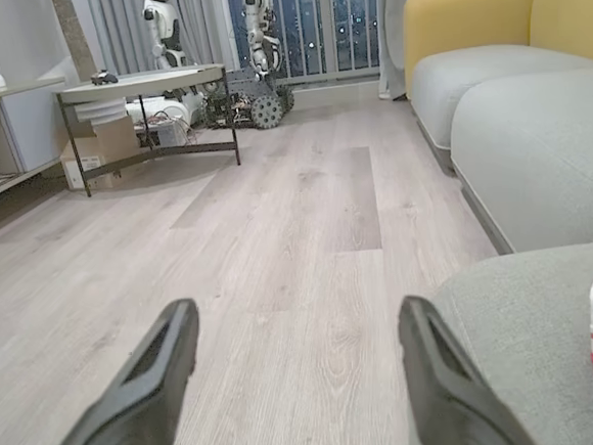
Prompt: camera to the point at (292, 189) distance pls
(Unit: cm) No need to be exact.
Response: ~197 centimeters.

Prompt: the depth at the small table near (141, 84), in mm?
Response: ~2108 millimeters.

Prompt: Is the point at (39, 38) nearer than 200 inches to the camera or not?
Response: Yes.

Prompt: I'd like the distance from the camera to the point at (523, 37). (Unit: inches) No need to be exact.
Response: ~101 inches.

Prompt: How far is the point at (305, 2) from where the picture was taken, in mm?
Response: ~3694 millimeters.

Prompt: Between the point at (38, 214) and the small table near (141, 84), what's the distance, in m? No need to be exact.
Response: ~0.69 meters.

